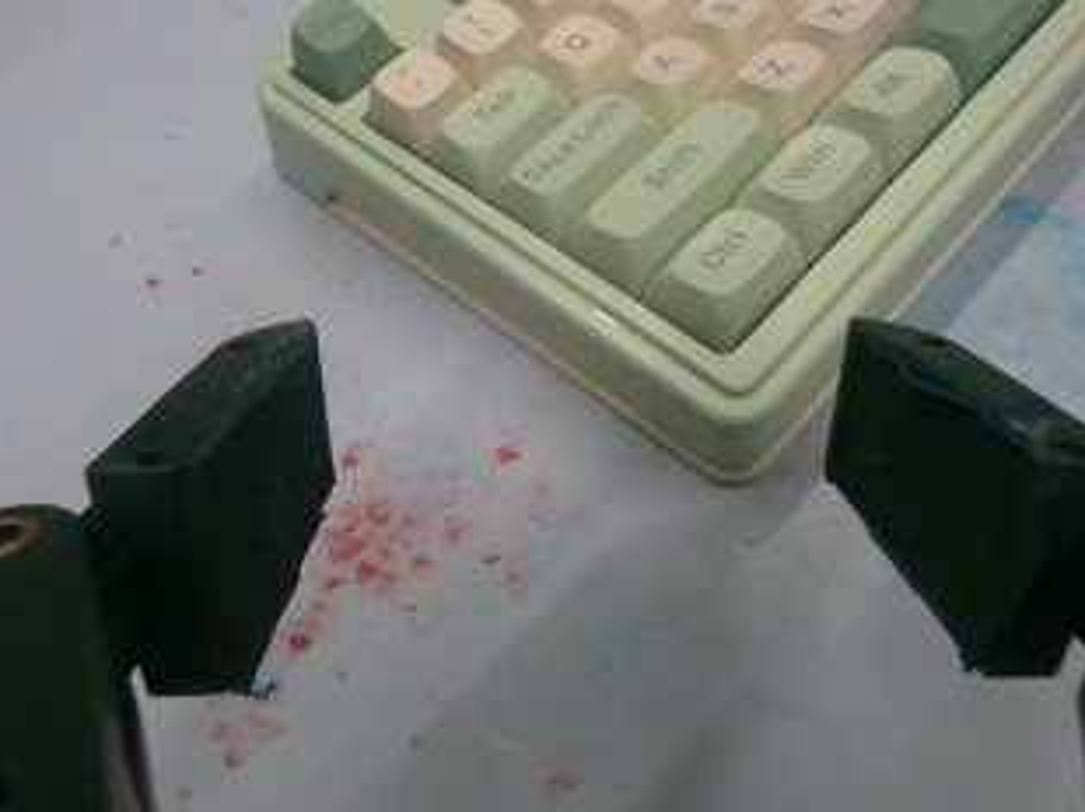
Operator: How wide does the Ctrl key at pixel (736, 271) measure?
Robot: Around 2.2 cm.
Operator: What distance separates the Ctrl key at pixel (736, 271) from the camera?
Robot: Around 12.0 cm.
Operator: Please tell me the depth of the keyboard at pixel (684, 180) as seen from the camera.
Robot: Around 13.0 cm.
